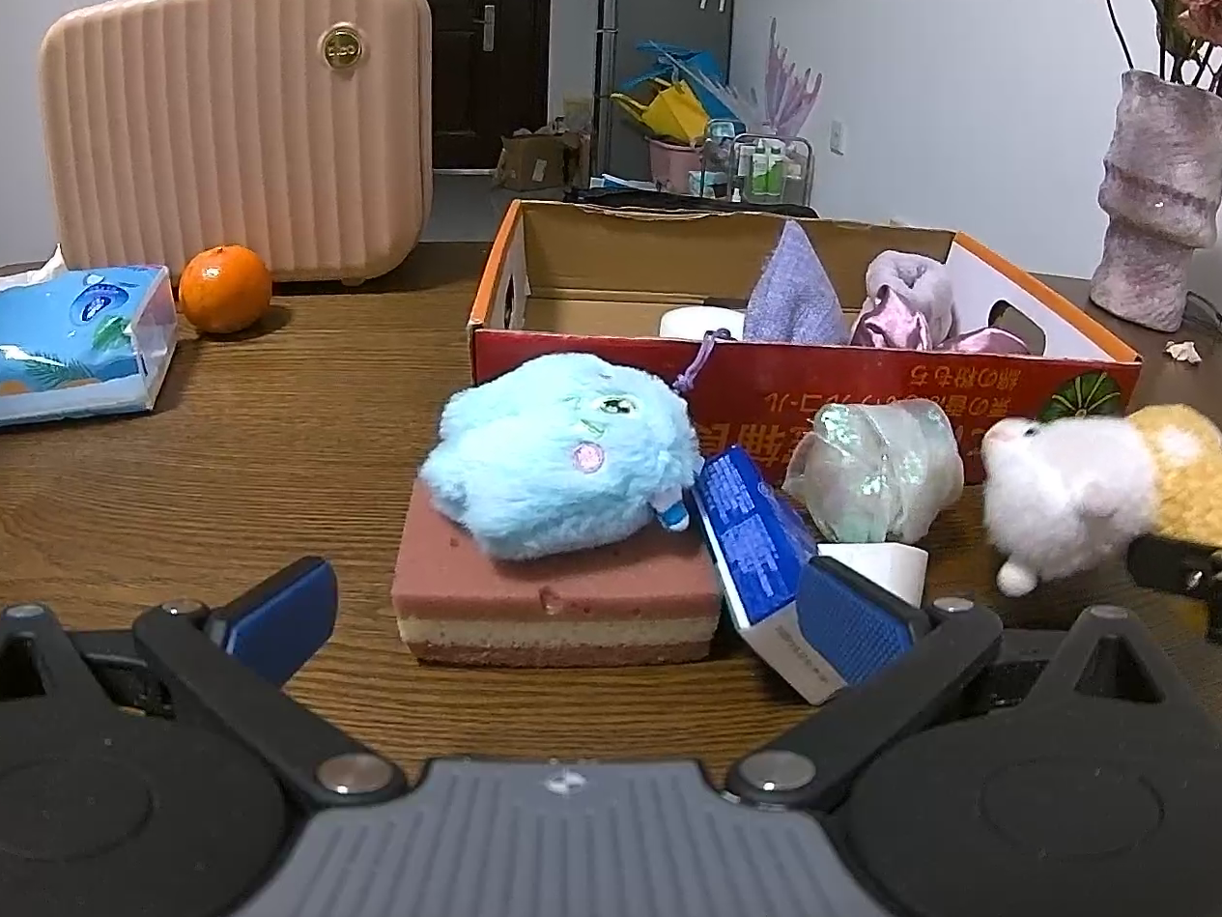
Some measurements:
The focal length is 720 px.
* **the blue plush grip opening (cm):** 8.8
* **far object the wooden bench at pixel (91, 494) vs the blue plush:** wooden bench
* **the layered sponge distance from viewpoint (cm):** 20.5
